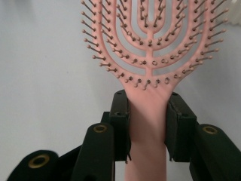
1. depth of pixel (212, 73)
15.5 centimeters.
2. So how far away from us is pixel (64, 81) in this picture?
18.8 centimeters.
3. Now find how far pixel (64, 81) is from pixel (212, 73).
15.7 centimeters.
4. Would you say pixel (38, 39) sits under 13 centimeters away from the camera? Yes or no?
No.
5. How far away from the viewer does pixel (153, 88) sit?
7.4 centimeters.
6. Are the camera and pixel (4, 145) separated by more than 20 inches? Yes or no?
No.
